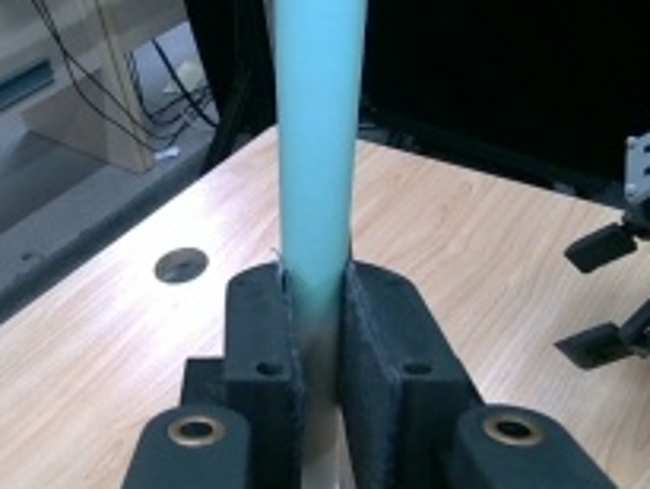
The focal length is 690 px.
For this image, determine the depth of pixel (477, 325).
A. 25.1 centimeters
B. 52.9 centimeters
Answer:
B
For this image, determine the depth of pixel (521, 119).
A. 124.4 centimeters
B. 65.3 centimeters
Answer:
A
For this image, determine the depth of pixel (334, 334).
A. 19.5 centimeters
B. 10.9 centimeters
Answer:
B
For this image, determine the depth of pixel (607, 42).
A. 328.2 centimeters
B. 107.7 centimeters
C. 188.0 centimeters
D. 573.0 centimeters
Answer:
B
